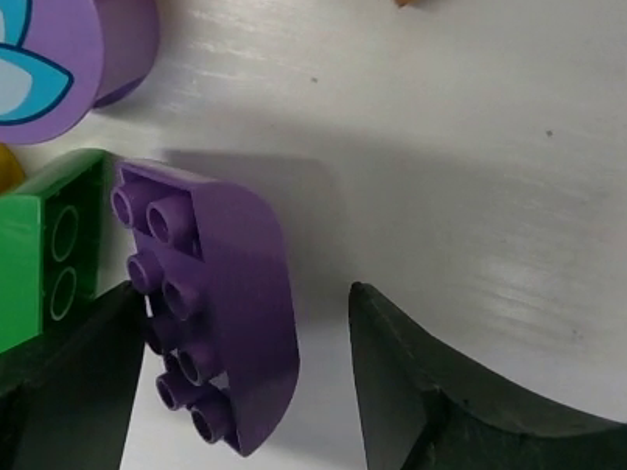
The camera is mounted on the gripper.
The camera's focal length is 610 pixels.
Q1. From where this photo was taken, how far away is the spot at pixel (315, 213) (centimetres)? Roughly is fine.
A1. 15 cm.

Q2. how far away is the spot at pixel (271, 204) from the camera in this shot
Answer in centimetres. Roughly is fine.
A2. 14 cm.

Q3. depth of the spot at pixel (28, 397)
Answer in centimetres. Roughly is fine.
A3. 8 cm.

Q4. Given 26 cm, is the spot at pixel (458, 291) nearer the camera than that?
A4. Yes.

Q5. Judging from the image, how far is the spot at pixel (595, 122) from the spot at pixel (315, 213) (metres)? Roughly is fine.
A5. 0.06 m.

